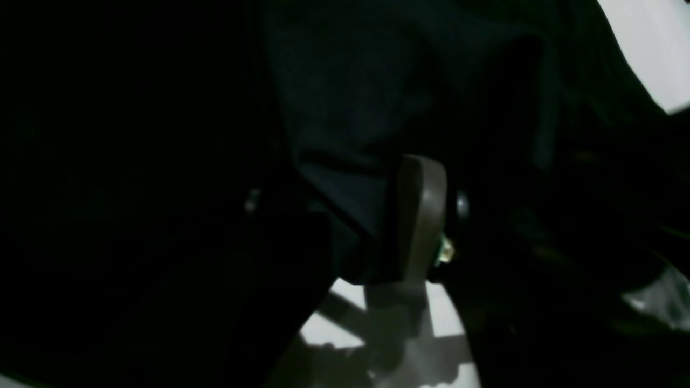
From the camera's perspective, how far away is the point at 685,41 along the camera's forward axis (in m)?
0.184

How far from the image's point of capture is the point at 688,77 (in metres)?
0.180
